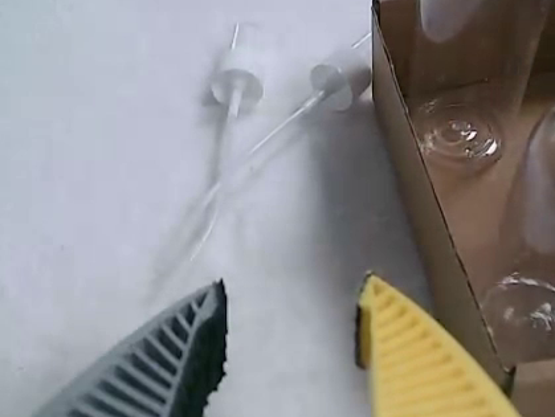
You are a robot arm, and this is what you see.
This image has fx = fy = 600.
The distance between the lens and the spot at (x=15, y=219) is 23.2cm.
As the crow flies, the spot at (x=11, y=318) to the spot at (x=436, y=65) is 17.3cm.
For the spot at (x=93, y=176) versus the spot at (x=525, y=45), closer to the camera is the spot at (x=525, y=45).
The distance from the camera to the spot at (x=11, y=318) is 21.0cm.
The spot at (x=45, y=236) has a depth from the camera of 22.7cm.
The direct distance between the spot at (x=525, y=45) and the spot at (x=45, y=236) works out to 18.2cm.
